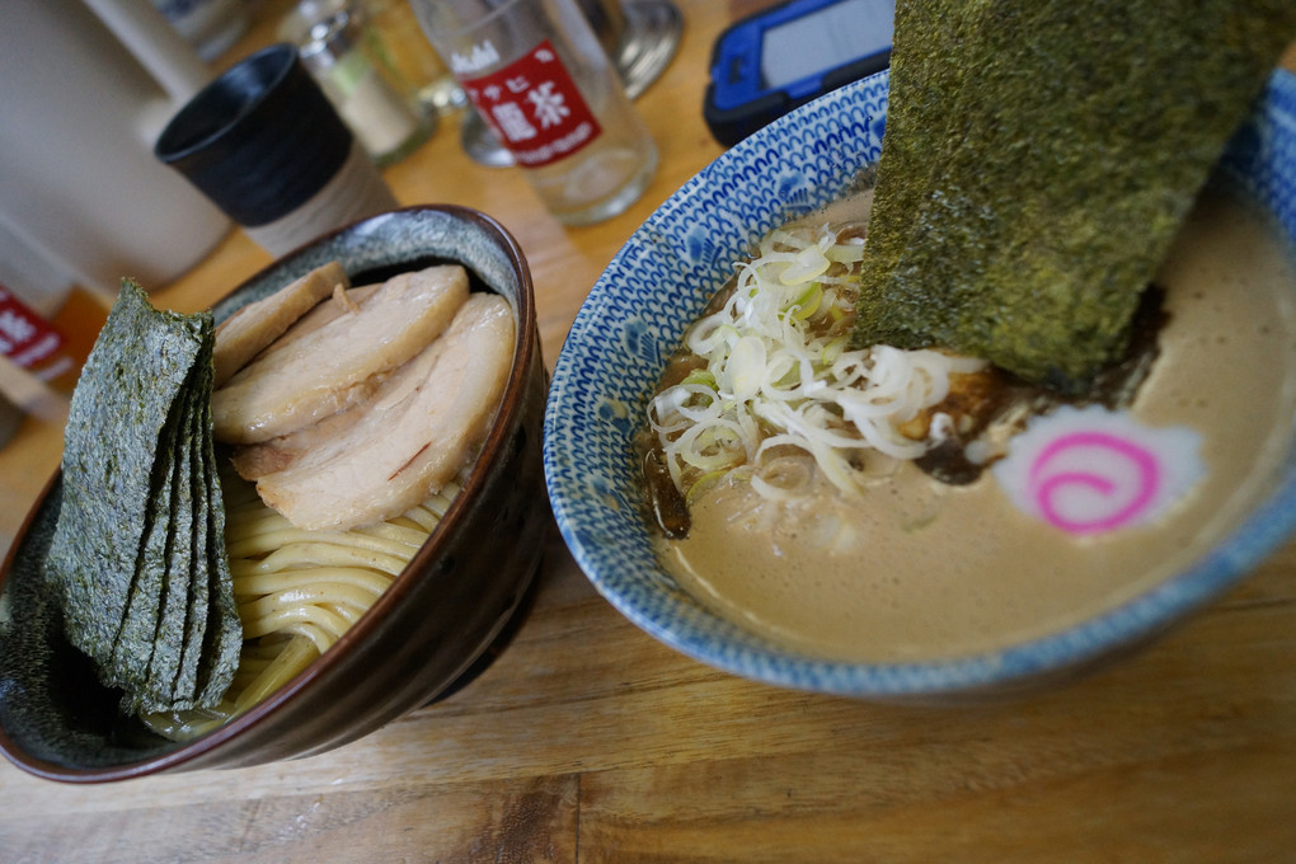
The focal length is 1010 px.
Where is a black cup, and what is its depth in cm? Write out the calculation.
Position in the image: (257, 139)
Endpoints: (174, 168), (334, 111)
Apparent size = sqrt((334 - 174)^2 + (168 - 111)^2) = 170 px
Real size ≈ 6.5 cm
Distance = focal length * real size / apparent size = 1010 * 6.5 / 170 = 38.6 cm
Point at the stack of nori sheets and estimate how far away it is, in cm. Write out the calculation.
Position in the image: (146, 513)
Endpoints: (135, 283), (158, 708)
Apparent size = sqrt((158 - 135)^2 + (708 - 283)^2) = 426 px
Real size ≈ 11.4 cm
Distance = focal length * real size / apparent size = 1010 * 11.4 / 426 = 27.0 cm
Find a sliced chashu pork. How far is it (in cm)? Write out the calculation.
Position in the image: (338, 357)
Endpoints: (216, 433), (465, 280)
Apparent size = sqrt((465 - 216)^2 + (433 - 280)^2) = 292 px
Real size ≈ 8.6 cm
Distance = focal length * real size / apparent size = 1010 * 8.6 / 292 = 29.7 cm
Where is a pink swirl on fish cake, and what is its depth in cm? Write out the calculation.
Position in the image: (1098, 470)
Endpoints: (994, 473), (1205, 468)
Apparent size = sqrt((1205 - 994)^2 + (473 - 468)^2) = 211 px
Real size ≈ 4.2 cm
Distance = focal length * real size / apparent size = 1010 * 4.2 / 211 = 20.1 cm
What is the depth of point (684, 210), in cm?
28.2
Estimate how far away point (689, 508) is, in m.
0.25
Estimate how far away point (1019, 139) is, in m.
0.22
